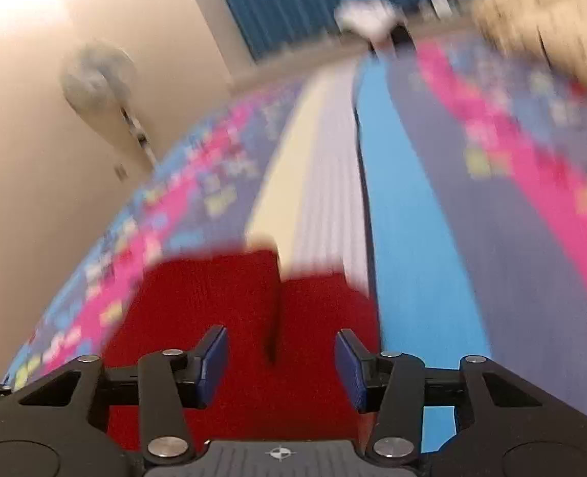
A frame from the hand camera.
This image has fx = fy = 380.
> From where this photo was taken, how far away is the bedspread near 515,251 (millimetres)? Use a full sentence.
The range from the camera to the bedspread near 515,251 is 362 millimetres.
> How far from the camera would you say the spot at pixel 300,15 is (millimetres)? Tell me briefly.
The spot at pixel 300,15 sits 2323 millimetres from the camera.
> From the camera, how far is the spot at pixel 384,66 (millimetres)? Use a full sentence.
The depth at the spot at pixel 384,66 is 1328 millimetres.
> Roughly how much farther back than the spot at pixel 286,460 is the spot at pixel 555,318 (millimetres)? Use a full sentence.
The additional distance from the camera to the spot at pixel 555,318, beyond the spot at pixel 286,460, is 224 millimetres.
> closest to cam between the spot at pixel 584,81 and the spot at pixel 225,81? Use a full sentence.
Comparing how far the spot at pixel 584,81 and the spot at pixel 225,81 are from the camera, the nearer is the spot at pixel 584,81.
> What distance separates the spot at pixel 230,81 from the camera (millimetres)? Use a full sentence.
The depth at the spot at pixel 230,81 is 2067 millimetres.
